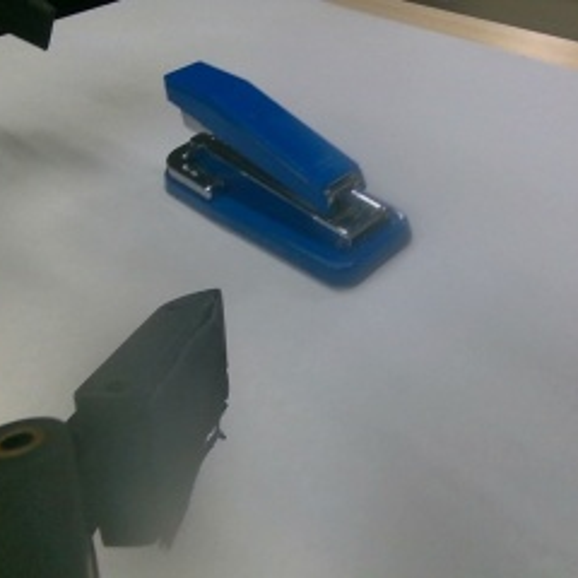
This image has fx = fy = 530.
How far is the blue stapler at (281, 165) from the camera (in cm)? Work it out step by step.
Real span ≈ 5.7 cm
Edge pixels: (234, 230), (308, 129)
Span in the image = sqrt((308 - 234)^2 + (230 - 129)^2) = 125 px
Depth = focal length * real span / span in the image = 530 * 5.7 / 125 = 24.2 cm
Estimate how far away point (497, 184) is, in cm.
26.3
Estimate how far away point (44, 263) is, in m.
0.238
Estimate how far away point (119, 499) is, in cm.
6.8
